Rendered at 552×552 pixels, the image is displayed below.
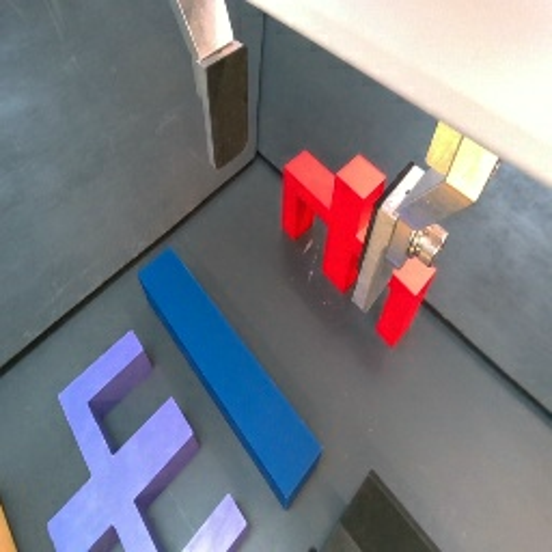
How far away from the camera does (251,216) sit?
398 mm

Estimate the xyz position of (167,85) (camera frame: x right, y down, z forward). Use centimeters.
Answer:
(-11.3, -16.0, 37.0)

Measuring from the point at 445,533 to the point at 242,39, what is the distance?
1.423 feet

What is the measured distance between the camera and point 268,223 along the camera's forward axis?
1.290 ft

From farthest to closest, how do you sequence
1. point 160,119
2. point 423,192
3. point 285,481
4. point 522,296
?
point 160,119 > point 522,296 > point 285,481 > point 423,192

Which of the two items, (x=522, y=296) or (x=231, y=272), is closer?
(x=522, y=296)

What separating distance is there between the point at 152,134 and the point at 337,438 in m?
0.30

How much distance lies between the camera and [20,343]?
0.31 metres

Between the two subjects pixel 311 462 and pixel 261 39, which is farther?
pixel 261 39

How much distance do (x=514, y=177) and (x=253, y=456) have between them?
285 mm

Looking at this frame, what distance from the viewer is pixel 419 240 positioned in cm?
12.1

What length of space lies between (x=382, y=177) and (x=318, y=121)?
0.14 meters

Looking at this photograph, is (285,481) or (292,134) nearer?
(285,481)

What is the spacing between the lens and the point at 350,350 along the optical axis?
319mm

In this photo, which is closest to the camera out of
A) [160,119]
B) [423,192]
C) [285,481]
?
[423,192]

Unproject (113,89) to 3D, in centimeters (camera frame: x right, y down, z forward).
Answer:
(-15.9, -14.4, 34.1)

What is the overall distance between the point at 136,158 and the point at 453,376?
35.3 cm

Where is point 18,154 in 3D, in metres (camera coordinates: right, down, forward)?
(-0.228, -0.085, 0.303)

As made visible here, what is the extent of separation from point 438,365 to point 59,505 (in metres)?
0.33

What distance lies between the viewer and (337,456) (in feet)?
0.91

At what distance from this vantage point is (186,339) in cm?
28.4

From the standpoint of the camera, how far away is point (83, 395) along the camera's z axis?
269mm

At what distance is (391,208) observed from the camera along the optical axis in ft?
0.39
